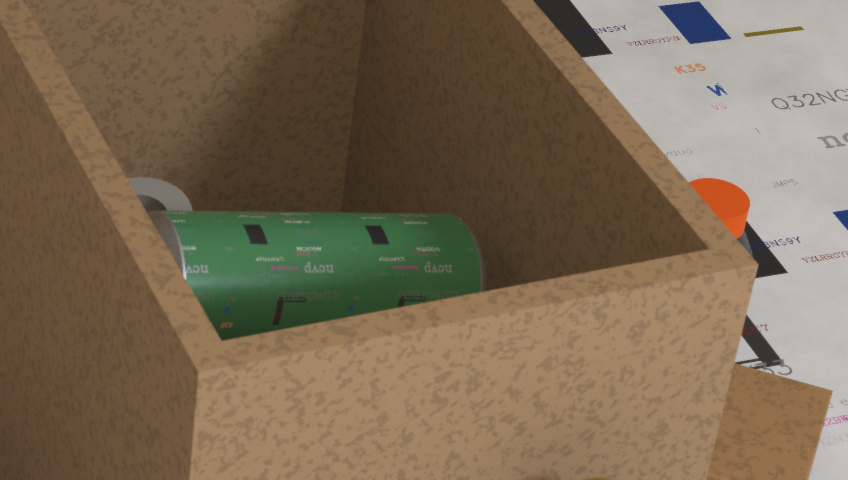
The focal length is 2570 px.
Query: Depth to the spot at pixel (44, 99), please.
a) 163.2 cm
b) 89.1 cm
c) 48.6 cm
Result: b) 89.1 cm
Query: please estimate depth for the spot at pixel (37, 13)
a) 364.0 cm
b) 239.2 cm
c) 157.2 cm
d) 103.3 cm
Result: d) 103.3 cm
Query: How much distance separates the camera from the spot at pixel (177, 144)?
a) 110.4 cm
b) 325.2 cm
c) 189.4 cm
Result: a) 110.4 cm
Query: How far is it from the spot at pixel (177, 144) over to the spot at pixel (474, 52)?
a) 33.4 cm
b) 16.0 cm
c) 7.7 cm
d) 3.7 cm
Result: b) 16.0 cm
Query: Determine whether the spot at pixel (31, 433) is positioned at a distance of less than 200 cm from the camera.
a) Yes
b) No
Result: a) Yes
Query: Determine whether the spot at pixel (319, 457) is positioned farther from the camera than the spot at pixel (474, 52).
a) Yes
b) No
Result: b) No
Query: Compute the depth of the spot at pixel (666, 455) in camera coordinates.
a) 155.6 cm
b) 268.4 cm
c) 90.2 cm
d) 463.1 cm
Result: c) 90.2 cm
